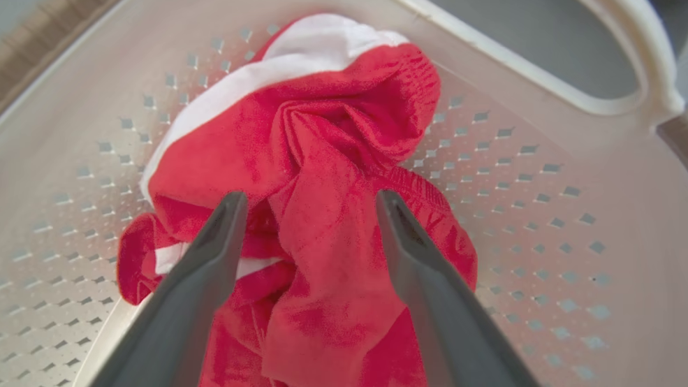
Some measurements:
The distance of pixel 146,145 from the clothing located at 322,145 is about 9.0 centimetres.
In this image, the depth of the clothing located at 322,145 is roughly 13.4 centimetres.
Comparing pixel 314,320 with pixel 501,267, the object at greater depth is pixel 501,267.
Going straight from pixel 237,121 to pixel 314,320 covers 8.5 centimetres.
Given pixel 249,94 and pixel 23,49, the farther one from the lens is pixel 249,94.
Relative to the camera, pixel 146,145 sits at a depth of 15.7 centimetres.
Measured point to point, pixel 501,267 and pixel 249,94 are 15.7 centimetres apart.
